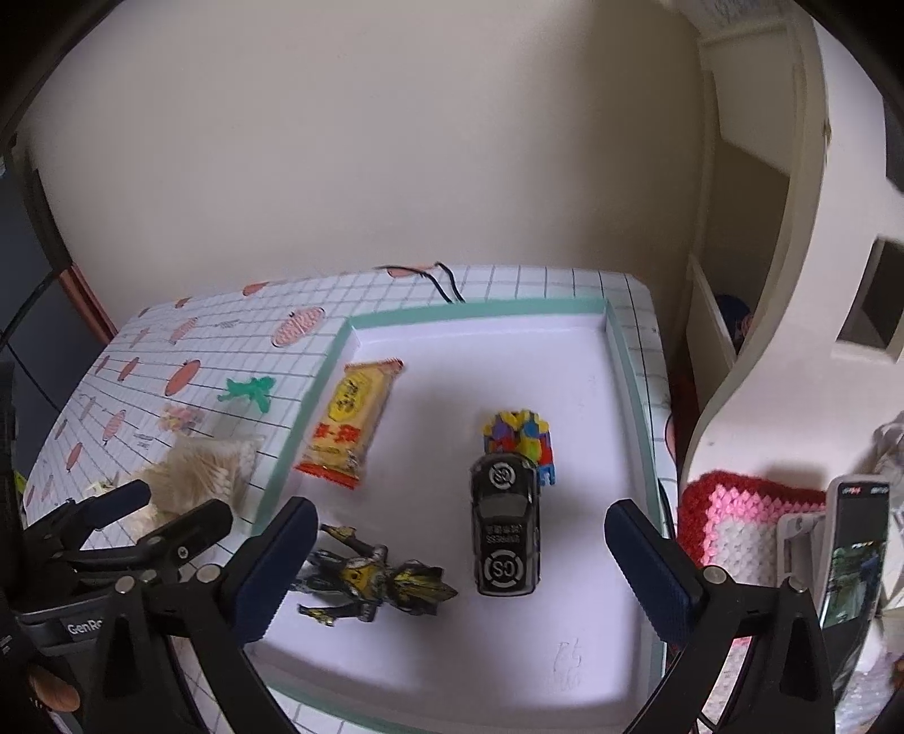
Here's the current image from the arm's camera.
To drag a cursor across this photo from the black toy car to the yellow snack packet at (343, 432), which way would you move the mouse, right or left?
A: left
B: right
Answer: A
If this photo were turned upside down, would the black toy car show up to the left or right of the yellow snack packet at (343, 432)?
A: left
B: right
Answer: A
